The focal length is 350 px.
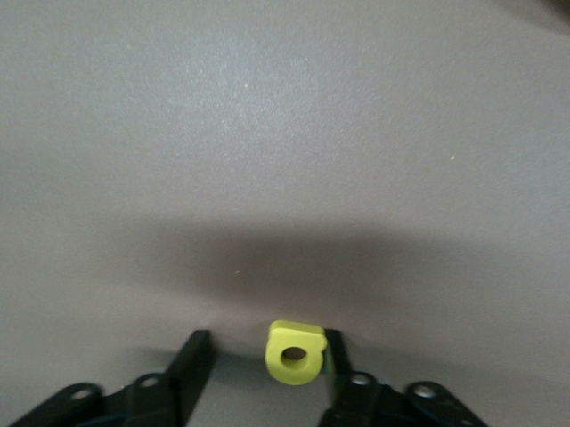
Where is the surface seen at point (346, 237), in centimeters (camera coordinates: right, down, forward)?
(2.5, 0.9, 14.8)

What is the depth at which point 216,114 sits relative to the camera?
14.1 cm

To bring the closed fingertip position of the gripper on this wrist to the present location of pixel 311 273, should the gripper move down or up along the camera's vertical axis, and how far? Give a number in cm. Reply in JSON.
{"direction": "up", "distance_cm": 3.8}

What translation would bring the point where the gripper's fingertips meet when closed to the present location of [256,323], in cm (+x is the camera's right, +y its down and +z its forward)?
(-0.4, -1.6, -1.2)

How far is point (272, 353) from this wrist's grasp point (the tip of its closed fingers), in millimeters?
19

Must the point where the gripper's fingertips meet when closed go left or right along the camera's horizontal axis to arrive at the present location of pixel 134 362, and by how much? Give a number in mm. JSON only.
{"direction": "left", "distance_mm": 58}

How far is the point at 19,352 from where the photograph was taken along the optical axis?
5.95 inches

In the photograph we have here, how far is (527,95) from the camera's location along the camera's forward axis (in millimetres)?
142

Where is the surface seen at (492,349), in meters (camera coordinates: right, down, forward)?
(0.093, 0.060, 0.155)

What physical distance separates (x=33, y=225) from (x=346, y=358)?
0.14 meters

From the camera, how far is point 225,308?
0.494 feet

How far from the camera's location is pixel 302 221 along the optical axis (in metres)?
0.15

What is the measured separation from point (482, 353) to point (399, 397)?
2.65 inches

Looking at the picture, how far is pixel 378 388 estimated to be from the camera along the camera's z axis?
11.0 cm

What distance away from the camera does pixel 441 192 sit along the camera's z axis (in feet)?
0.48

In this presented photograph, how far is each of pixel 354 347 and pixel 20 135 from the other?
0.17 meters

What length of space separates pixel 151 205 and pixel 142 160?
0.02 meters

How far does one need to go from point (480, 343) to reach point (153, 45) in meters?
0.19

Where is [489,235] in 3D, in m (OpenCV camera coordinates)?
(0.087, 0.008, 0.149)

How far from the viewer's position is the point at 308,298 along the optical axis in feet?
0.49

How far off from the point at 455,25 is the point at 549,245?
0.10 metres

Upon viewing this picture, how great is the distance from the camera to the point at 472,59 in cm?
14.0
